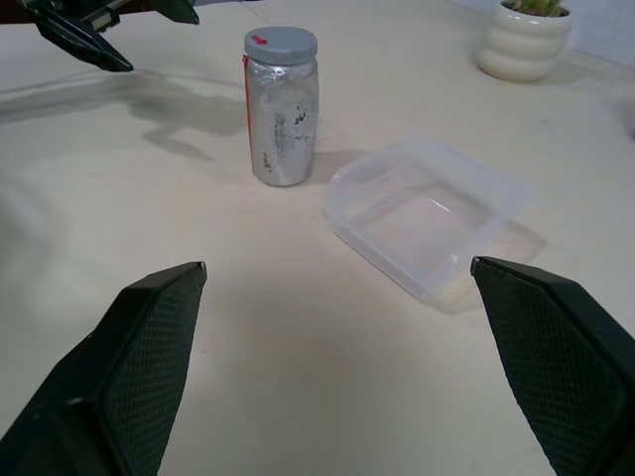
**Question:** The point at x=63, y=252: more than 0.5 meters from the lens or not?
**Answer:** No

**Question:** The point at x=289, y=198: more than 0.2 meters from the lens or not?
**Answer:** Yes

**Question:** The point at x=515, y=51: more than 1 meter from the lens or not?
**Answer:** No

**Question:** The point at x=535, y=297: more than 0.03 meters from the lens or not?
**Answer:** Yes

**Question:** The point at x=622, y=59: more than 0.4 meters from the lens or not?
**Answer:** Yes

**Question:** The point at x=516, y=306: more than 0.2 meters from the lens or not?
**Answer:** No

